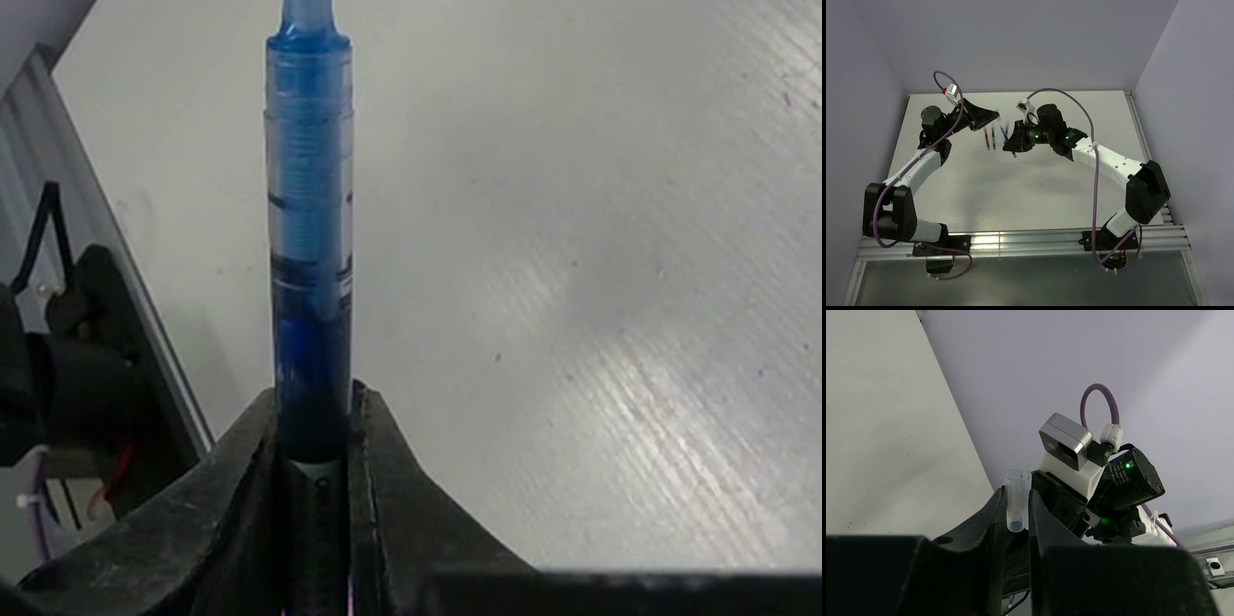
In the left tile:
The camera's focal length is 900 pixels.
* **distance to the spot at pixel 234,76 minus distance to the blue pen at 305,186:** 419mm
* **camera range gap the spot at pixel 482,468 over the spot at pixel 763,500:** 68mm
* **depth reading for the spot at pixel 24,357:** 440mm
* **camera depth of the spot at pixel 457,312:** 402mm
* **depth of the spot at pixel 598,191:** 368mm
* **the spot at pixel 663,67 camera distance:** 358mm
